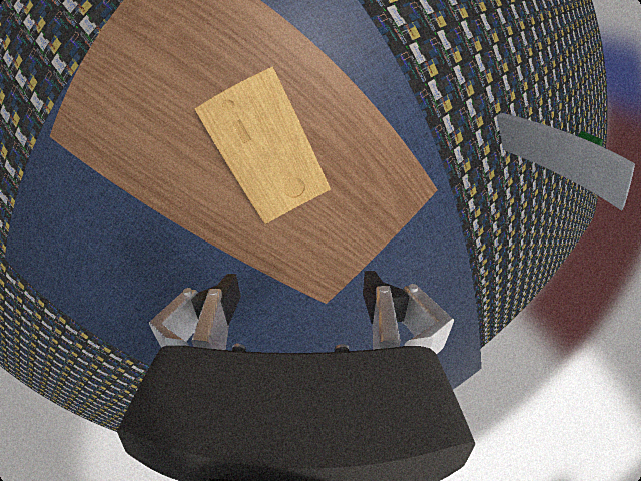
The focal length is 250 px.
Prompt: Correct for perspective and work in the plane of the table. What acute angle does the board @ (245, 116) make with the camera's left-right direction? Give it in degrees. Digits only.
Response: 67

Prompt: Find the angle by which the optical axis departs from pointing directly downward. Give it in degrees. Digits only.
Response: 36

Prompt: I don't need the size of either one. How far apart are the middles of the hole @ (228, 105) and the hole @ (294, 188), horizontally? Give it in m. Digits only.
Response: 0.11

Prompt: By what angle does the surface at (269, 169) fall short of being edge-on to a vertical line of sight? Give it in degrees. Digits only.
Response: 90

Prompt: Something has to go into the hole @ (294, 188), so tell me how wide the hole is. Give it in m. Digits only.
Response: 0.02

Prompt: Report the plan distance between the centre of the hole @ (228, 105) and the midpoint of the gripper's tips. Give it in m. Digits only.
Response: 0.10

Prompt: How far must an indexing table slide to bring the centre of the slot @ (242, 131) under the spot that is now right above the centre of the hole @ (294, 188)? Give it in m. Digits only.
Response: 0.08

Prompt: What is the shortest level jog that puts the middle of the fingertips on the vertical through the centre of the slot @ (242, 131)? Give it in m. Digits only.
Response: 0.07

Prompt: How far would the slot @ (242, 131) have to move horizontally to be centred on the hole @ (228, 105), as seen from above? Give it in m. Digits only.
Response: 0.03

